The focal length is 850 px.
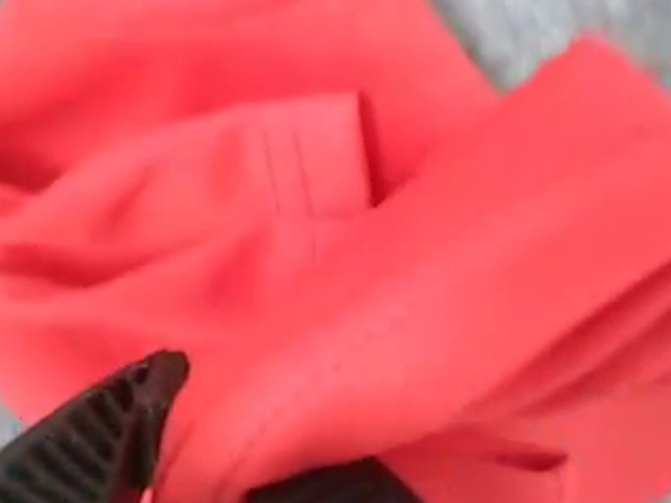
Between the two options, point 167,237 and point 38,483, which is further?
point 167,237

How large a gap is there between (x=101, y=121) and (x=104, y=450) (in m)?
0.082

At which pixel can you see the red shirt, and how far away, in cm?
(199, 182), 17.0 cm

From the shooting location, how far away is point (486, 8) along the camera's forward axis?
18.7 cm

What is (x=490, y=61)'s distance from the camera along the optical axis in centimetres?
19.0

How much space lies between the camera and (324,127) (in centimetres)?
17.1

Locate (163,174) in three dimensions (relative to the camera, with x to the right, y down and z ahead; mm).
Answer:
(-34, -15, 168)

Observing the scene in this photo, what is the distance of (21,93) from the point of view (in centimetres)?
16.2

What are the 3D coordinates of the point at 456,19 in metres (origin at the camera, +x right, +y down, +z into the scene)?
(0.026, -0.050, 0.186)

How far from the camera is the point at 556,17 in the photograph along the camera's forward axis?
0.190 metres

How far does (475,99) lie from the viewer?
0.179 metres

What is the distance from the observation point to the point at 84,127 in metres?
0.168

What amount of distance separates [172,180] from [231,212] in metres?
0.013

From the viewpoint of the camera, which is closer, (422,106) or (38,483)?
(38,483)

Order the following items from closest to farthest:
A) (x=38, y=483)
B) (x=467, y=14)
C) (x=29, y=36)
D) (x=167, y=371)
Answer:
(x=38, y=483) < (x=167, y=371) < (x=29, y=36) < (x=467, y=14)

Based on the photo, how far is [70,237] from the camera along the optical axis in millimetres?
166
